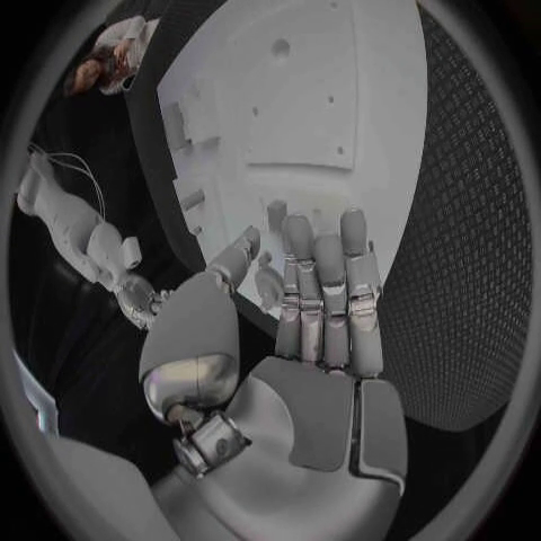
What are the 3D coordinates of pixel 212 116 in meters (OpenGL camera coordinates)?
(-0.072, 0.147, -0.141)

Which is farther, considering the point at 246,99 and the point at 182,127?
the point at 182,127

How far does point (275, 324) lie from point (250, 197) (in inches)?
8.92

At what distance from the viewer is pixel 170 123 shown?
155 mm

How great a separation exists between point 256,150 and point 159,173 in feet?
1.23

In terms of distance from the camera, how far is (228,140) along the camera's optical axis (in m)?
0.15

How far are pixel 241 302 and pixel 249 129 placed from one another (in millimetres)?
314

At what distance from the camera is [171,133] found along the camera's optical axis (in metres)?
0.16

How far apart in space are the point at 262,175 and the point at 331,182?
7.5 centimetres

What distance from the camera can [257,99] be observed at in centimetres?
10.7

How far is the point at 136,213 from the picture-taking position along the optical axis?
2.477ft

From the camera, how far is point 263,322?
0.36m

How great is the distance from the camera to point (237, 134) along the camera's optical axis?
0.472ft

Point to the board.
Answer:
(338, 113)

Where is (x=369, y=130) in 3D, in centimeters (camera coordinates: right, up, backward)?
(6.9, 8.1, -8.0)

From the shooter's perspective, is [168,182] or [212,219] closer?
[212,219]

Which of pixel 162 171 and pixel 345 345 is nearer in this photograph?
pixel 345 345

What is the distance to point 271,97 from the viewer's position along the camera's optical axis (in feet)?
0.33
